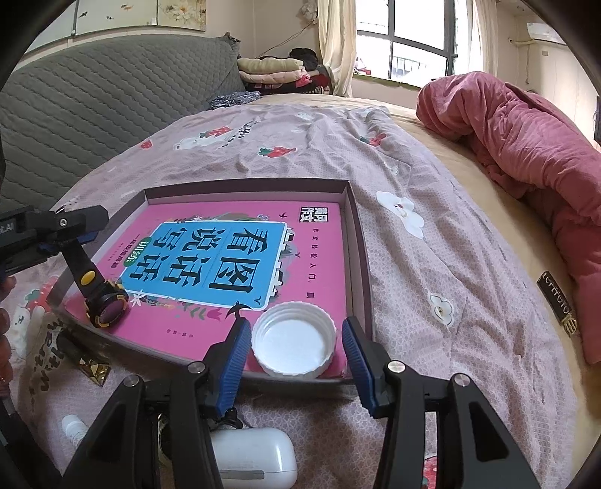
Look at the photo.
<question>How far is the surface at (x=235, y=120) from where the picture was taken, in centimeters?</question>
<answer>62.4 cm, roughly.</answer>
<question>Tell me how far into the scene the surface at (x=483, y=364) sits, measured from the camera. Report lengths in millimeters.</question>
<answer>Approximately 125 mm.</answer>
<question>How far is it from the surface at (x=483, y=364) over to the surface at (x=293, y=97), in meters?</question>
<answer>Roughly 1.558 m.</answer>
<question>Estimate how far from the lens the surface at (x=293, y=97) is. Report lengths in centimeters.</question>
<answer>Somewhere near 118.9 cm.</answer>
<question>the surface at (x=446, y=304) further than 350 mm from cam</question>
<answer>Nope</answer>
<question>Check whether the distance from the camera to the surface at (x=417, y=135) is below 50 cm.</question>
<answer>Nope</answer>
